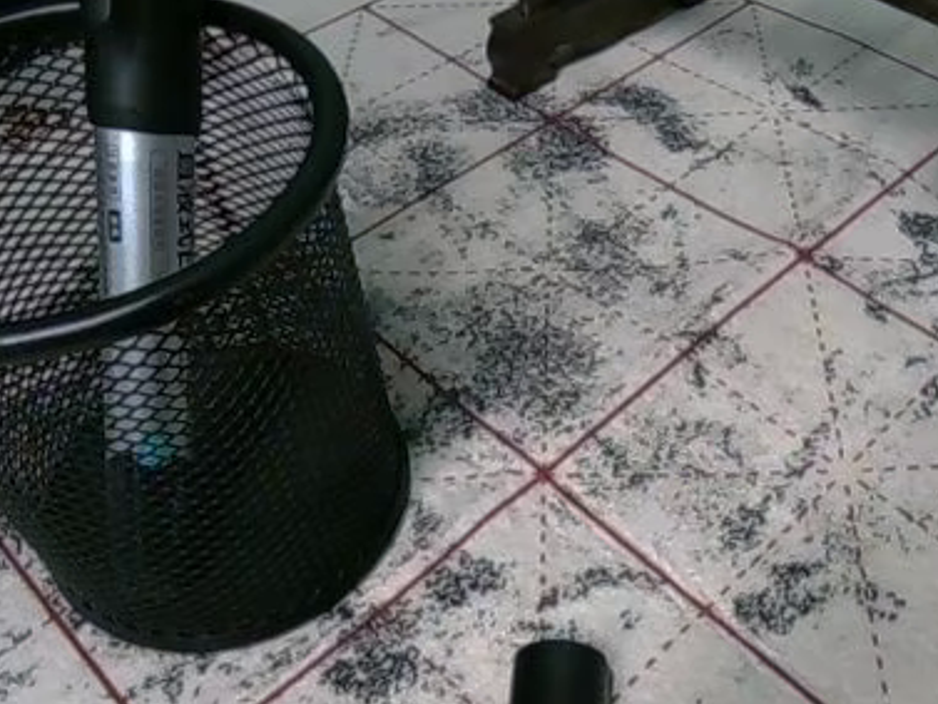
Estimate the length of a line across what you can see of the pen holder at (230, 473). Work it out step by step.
True size ≈ 12.1 cm
Edge pixels: (30, 15), (138, 643)
Apparent size = √((138 − 30)² + (643 − 15)²) = 637 px
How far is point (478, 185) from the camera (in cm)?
29.1
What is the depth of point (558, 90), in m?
0.319
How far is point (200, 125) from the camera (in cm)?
17.2
